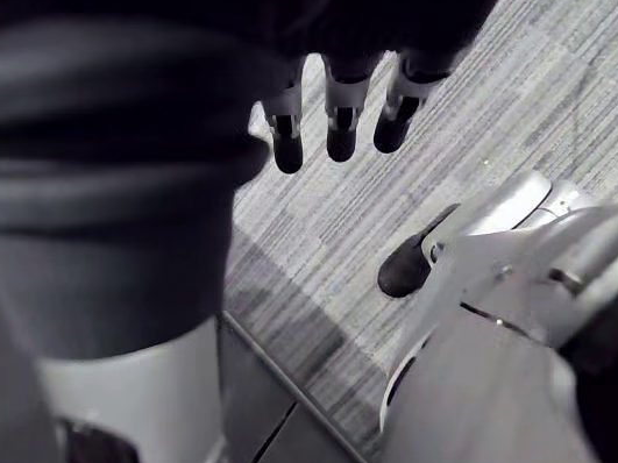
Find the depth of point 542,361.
10.3 centimetres
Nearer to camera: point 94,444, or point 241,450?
point 94,444
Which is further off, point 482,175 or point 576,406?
point 482,175
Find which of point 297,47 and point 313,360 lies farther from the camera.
point 313,360
